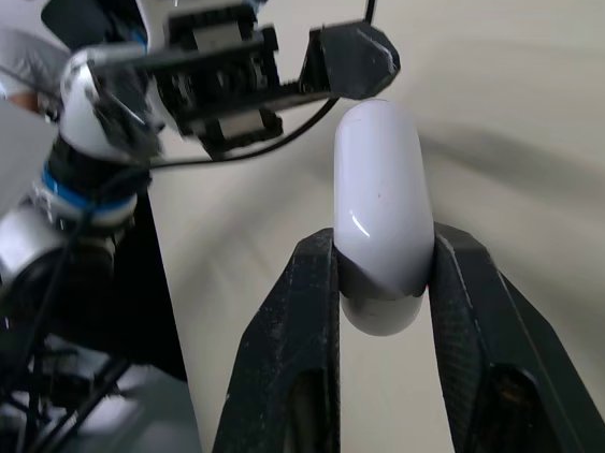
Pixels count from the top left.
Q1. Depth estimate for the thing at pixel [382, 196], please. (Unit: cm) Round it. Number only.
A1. 8

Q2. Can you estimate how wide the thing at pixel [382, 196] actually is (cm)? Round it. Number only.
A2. 2

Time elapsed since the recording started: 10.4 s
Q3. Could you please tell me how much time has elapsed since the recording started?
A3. 10.4 s

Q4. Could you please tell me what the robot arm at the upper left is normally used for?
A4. Gripping and moving objects

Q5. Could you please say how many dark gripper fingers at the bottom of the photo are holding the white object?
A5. Two dark gripper fingers are holding the white object.

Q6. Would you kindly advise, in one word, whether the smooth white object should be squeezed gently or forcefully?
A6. Gently

